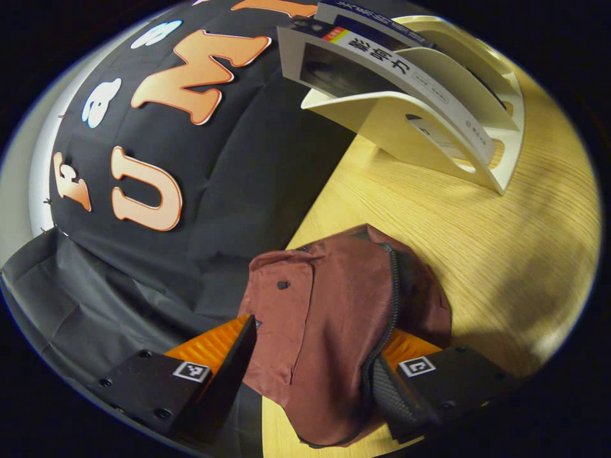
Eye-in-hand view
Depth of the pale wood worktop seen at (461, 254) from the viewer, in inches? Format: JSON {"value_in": 6.5}
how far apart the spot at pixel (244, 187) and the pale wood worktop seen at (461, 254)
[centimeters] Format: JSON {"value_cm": 52.5}
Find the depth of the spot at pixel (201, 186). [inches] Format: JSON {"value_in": 20.1}
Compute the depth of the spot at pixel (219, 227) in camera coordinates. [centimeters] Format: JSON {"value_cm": 59.9}
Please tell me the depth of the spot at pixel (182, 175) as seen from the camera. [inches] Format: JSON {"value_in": 18.8}
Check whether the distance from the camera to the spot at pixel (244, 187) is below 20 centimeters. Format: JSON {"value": false}
